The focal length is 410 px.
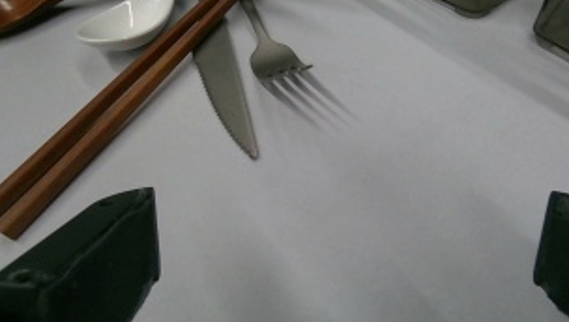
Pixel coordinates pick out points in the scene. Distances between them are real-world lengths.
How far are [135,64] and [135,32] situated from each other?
0.018 meters

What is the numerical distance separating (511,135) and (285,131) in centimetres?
9.3

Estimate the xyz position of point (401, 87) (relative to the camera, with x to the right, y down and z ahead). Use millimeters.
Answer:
(54, -34, 184)

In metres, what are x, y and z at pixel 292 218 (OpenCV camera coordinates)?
(0.003, 0.021, 0.151)

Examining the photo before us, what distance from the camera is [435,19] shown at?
21.0cm

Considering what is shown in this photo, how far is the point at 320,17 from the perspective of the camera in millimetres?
225

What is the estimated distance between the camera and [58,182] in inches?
6.80

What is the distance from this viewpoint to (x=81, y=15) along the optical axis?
0.262m

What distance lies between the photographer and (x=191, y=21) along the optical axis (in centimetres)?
22.4

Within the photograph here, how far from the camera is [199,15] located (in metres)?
0.226

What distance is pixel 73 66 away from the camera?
230 millimetres

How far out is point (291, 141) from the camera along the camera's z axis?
174 mm

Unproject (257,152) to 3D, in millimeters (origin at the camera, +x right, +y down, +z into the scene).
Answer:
(-11, -3, 172)

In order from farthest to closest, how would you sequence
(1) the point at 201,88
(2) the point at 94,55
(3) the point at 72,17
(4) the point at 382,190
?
(3) the point at 72,17
(2) the point at 94,55
(1) the point at 201,88
(4) the point at 382,190

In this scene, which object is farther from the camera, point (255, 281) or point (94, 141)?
point (94, 141)

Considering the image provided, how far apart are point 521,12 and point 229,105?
157 millimetres

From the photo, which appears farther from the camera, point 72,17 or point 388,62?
point 72,17

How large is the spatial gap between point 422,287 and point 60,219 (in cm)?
14.1

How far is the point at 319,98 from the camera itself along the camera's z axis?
187mm

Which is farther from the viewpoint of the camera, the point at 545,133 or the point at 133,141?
the point at 133,141

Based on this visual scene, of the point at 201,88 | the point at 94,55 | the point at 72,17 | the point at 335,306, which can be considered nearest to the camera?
the point at 335,306

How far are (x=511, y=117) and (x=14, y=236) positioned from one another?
206 mm

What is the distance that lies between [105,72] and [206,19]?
2.39 inches
